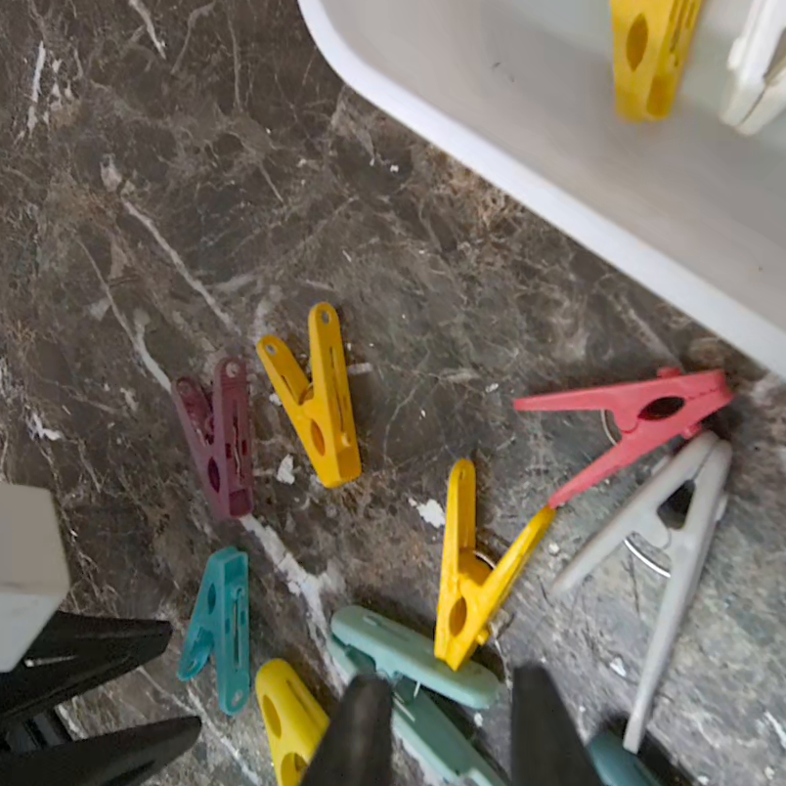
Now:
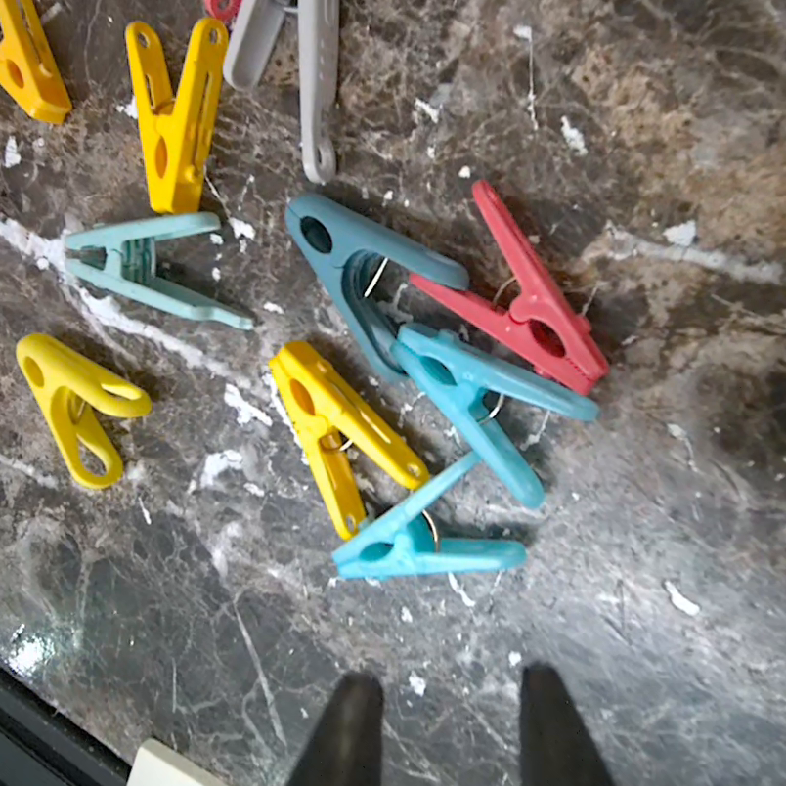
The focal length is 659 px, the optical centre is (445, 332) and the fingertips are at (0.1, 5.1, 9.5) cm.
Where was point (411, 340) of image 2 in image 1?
out of view
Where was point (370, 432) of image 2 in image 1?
out of view
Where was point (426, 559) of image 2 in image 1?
out of view
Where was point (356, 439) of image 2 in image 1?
out of view
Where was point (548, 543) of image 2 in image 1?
out of view
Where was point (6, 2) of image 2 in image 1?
[322, 357]
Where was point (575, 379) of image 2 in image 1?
out of view
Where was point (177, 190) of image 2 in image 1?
[468, 650]
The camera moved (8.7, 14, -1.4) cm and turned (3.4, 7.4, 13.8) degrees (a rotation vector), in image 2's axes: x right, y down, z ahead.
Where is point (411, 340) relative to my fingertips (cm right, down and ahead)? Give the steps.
Match in image 1: out of view, so can't triangulate
Depth ≈ 17.7 cm
Right of the camera = (x - centre x) × depth / focal length = (411 - 445) × 17.7 / 659 = -0.9 cm
Down from the camera = (y - centre y) × depth / focal length = (340 - 332) × 17.7 / 659 = 0.2 cm
Offset = (right, down, depth) - fingertips = (-0.9, 0.2, 17.7) - (0.1, 5.1, 9.5) = (-1.0, -4.9, 8.2) cm
Would the fingertips close on that exact spot? no
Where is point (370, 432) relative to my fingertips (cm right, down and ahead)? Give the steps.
Match in image 1: out of view, so can't triangulate
Depth ≈ 18.4 cm
Right of the camera ≈ -2.1 cm
Down from the camera ≈ 2.6 cm
Offset = (right, down, depth) - fingertips = (-2.1, 2.6, 18.4) - (0.1, 5.1, 9.5) = (-2.2, -2.5, 8.9) cm
Would the fingertips close on that exact spot? no
